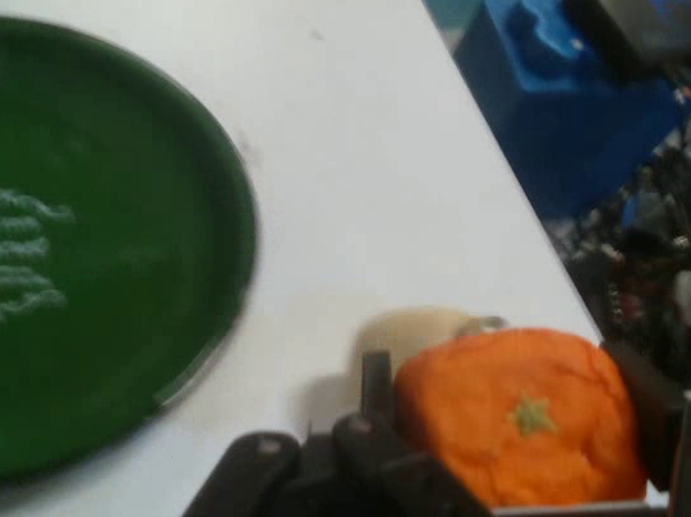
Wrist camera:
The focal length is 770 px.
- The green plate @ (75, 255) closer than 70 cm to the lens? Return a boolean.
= true
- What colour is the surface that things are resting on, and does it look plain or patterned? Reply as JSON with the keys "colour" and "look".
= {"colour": "white", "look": "plain"}
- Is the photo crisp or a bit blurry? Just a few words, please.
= A bit soft and blurry
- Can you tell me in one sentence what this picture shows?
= A dark gripper is at an orange fruit with a green star-shaped mark, beside a green plate on a white surface, with a blue object and dark clutter beyond the edge.
